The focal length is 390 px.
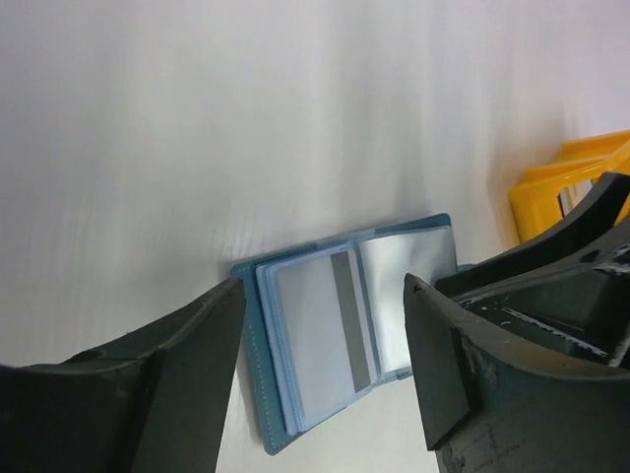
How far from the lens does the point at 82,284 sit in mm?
161

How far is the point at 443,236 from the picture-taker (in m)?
0.258

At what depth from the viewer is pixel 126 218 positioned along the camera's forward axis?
17.2cm

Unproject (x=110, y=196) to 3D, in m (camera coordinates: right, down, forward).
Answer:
(-0.092, -0.018, 0.168)

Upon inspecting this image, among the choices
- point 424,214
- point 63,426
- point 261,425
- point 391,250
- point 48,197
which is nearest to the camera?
point 63,426

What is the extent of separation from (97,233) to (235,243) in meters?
0.064

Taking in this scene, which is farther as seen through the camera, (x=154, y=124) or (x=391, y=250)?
(x=391, y=250)

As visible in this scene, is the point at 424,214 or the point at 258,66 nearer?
the point at 258,66

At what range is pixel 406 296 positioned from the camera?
0.143 metres

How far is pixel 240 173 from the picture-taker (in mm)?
204

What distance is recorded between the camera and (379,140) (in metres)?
0.262

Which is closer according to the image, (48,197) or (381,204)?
(48,197)

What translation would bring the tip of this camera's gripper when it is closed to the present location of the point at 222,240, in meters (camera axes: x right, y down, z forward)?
(-0.051, -0.017, 0.048)

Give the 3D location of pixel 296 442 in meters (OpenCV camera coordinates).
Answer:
(-0.013, 0.118, 0.220)

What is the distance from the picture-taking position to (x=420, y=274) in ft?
0.830

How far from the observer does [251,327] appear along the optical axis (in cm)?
19.3

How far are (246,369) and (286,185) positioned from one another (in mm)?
102

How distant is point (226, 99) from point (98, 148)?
2.66 inches

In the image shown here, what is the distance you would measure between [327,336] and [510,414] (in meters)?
0.162

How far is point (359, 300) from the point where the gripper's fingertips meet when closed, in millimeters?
93

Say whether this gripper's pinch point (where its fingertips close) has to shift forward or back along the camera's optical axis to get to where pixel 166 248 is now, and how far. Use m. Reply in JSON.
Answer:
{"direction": "forward", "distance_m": 0.032}

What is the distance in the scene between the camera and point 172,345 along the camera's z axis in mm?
82

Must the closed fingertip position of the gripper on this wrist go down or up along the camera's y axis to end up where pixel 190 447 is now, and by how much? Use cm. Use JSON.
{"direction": "down", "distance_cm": 3.2}

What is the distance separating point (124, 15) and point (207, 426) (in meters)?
0.177

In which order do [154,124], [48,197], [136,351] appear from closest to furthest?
[136,351], [48,197], [154,124]

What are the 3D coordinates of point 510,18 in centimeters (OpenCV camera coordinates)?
(18.1, -20.8, 36.2)

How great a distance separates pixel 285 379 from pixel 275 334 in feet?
0.084
